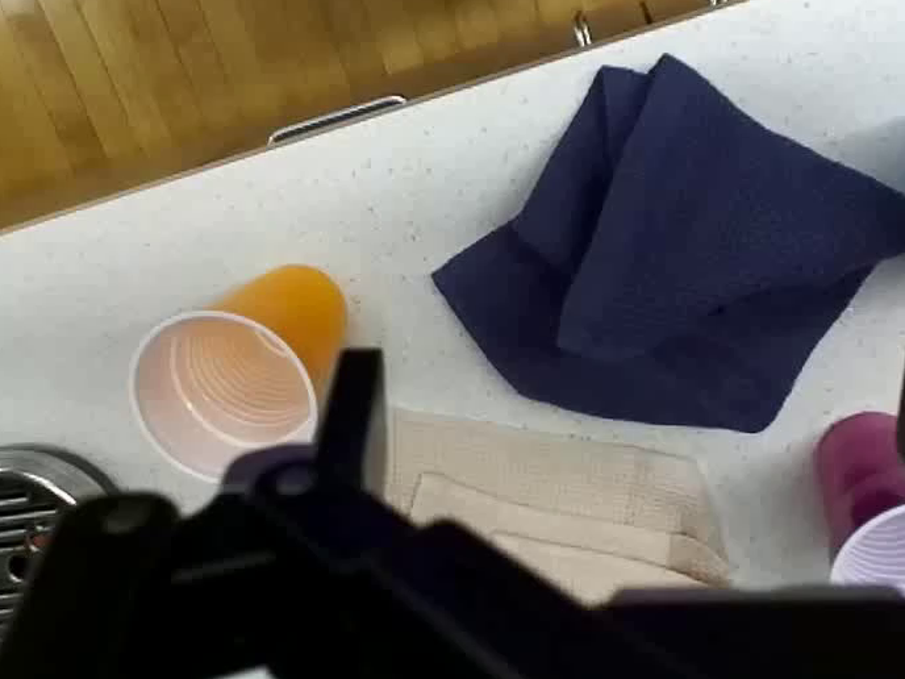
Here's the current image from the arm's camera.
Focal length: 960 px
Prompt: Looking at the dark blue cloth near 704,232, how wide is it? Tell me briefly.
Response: That'd be about 174 mm.

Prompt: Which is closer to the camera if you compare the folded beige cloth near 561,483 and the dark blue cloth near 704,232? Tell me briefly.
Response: That would be the dark blue cloth.

